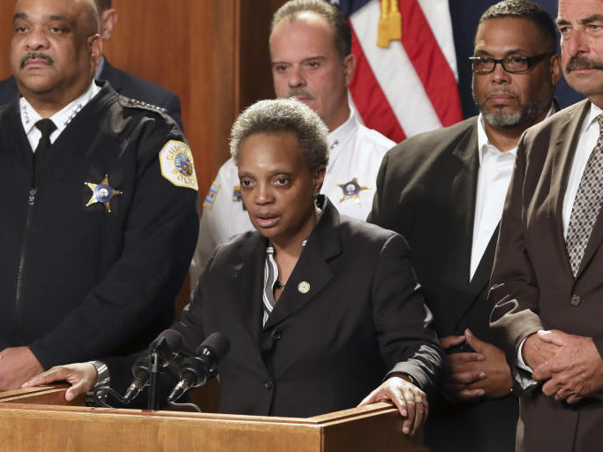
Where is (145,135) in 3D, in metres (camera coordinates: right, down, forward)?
(-0.46, -0.26, 6.84)

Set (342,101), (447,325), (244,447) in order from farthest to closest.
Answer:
(342,101), (447,325), (244,447)

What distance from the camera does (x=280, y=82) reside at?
7854 millimetres

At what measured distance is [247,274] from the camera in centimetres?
558

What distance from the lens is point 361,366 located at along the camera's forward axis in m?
5.40

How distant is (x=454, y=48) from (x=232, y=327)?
407 cm

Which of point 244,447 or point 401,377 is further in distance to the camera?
point 401,377

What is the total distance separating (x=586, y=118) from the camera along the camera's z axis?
571cm

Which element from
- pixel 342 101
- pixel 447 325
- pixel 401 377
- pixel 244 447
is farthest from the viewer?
pixel 342 101

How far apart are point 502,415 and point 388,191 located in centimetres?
96

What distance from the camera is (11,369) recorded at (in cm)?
604

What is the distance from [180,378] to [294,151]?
121 centimetres

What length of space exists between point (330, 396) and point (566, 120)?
103 centimetres

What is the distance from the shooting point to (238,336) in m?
5.41

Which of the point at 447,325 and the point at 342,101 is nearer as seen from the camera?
the point at 447,325

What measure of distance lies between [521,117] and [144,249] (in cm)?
116

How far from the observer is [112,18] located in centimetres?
851

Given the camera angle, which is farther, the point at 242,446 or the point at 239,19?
the point at 239,19

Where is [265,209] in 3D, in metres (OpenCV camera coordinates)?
(-0.08, -0.04, 5.46)

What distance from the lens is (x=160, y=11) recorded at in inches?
362

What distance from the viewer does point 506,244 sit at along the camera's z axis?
18.9 ft

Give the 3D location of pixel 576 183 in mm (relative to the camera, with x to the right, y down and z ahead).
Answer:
(655, -102, 5562)

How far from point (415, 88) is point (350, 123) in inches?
55.5
